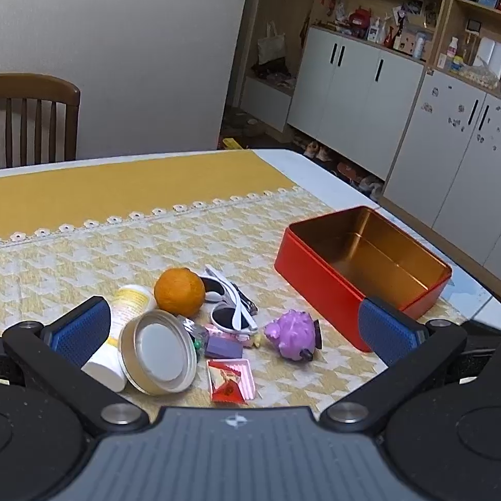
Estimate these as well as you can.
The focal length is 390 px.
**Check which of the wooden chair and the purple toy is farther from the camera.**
The wooden chair is farther.

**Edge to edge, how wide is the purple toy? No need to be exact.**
Just about 0.05m.

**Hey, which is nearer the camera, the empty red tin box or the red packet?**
The closer one is the red packet.

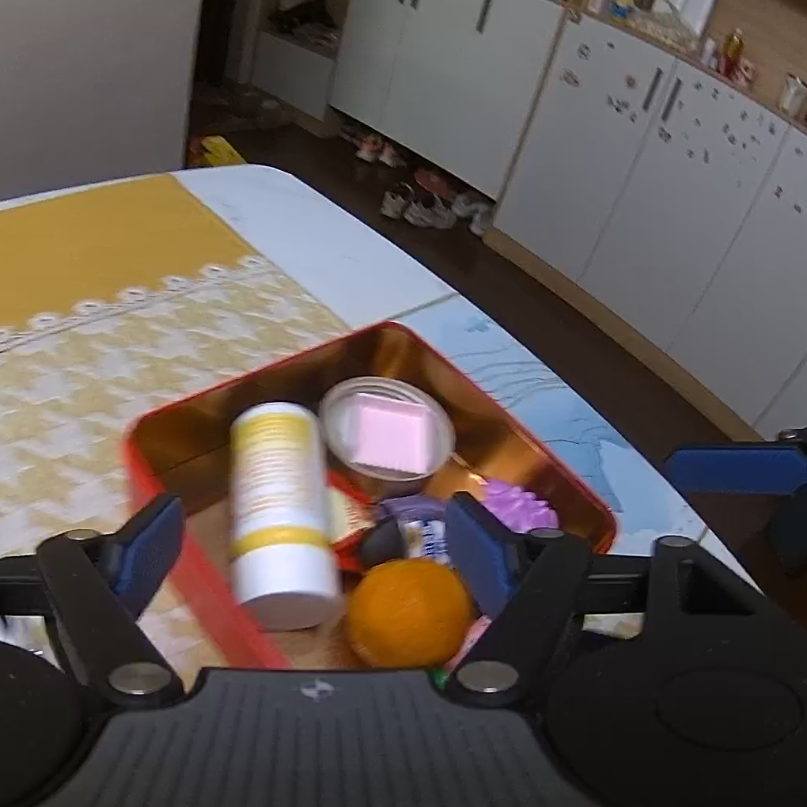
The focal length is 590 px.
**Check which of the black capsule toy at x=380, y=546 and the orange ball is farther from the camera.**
The black capsule toy is farther.

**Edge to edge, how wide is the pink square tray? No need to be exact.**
Just about 0.04m.

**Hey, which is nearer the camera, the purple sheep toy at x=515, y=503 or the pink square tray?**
The closer one is the purple sheep toy.

